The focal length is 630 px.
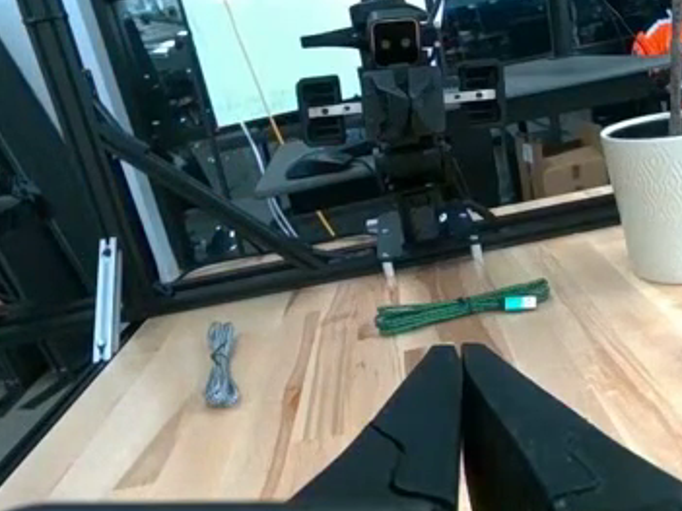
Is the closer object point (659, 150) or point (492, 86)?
point (659, 150)

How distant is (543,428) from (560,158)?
3.500 metres

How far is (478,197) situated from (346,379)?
1.970 ft

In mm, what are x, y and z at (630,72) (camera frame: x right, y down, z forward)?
(494, -312, 1030)

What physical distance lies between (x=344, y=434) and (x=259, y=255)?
0.495 meters

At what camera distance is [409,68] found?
55.4 cm

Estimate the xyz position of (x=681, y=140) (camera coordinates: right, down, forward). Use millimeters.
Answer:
(272, -92, 479)

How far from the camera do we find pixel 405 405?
79mm

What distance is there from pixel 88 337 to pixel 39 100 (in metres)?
2.638

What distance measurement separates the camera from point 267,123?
3331mm

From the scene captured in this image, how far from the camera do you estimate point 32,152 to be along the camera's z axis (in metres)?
2.934

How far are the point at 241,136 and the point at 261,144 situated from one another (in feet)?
0.461

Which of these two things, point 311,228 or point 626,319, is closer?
point 626,319

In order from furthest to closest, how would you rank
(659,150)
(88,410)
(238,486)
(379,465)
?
(88,410) > (659,150) > (238,486) > (379,465)

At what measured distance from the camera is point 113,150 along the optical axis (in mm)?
736

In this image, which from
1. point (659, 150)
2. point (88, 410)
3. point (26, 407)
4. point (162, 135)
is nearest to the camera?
point (659, 150)

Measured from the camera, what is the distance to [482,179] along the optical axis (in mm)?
1042

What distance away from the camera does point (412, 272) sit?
717 mm

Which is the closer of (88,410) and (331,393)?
(331,393)

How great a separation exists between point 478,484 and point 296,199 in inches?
40.14

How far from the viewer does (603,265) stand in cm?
61.3

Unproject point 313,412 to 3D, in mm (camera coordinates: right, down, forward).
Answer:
(-19, 119, 483)

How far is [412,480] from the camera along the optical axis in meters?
0.060
